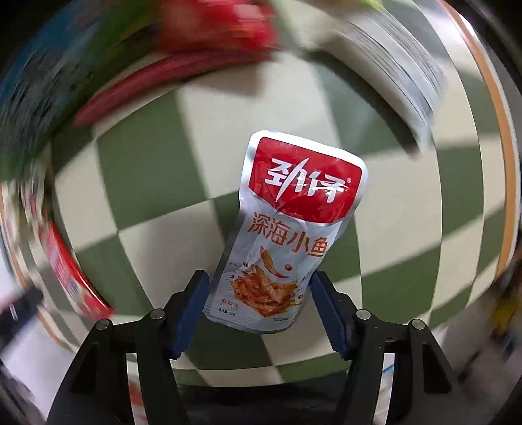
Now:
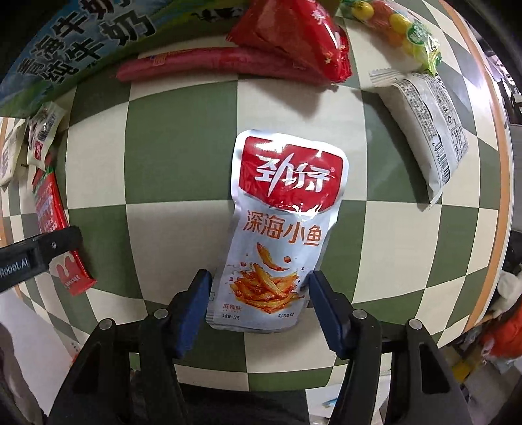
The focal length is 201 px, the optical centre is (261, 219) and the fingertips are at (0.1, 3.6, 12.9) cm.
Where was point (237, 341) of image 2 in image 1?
[252, 338]
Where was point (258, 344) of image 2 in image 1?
[273, 337]
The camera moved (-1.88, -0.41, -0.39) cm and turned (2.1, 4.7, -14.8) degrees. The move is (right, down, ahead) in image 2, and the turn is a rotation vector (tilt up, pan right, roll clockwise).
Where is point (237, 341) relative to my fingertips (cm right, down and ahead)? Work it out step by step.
Match in image 1: (252, 338)
Lens distortion: large, but it mostly cancels out here
With the camera's turn undone = (252, 338) rotated by (-2.1, -4.7, 14.8) degrees = (203, 341)
Disparity in x = 203 - 237 = -34 px
Pixels from centre = 203 - 261 = -58 px
Depth = (focal length × move right - pixels from centre × move ahead) / disparity = (201 × (-1.88) - (-58) × (-0.39)) / (-34) = (-377.88 - 22.62) / (-34) = -400.5 / (-34) = 11.8 cm
Right of the camera ≈ -1.6 cm
Down from the camera ≈ 8.4 cm
From the fingertips = (right, down, depth) - fingertips = (-1.6, 8.4, 11.8) - (0.1, 3.6, 12.9) = (-1.7, 4.8, -1.1) cm
If I closed now, would that point be between the fingertips? no
